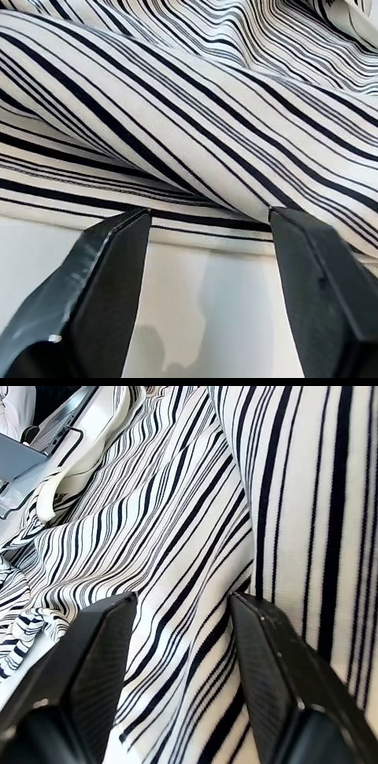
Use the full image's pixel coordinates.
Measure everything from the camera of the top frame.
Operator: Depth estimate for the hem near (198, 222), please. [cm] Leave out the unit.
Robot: 12.2
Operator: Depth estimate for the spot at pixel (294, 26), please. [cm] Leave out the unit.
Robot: 22.9
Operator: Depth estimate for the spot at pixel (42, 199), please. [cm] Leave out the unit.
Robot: 11.6
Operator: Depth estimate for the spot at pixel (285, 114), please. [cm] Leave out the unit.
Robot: 12.5
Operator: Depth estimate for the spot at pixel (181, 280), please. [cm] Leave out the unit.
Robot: 10.9
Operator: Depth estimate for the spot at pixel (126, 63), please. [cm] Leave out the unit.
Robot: 12.1
